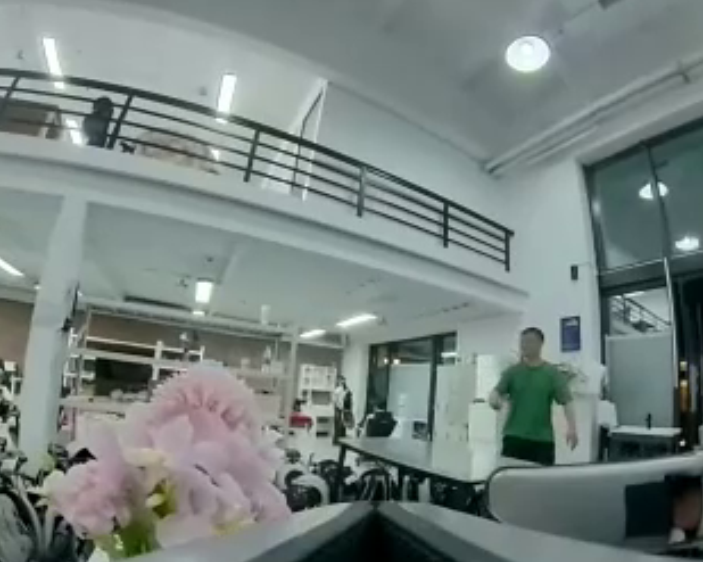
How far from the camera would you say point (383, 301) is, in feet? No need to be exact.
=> 16
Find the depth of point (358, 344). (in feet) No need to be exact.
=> 23
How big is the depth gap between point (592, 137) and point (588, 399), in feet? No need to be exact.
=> 2
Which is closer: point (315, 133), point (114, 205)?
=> point (114, 205)
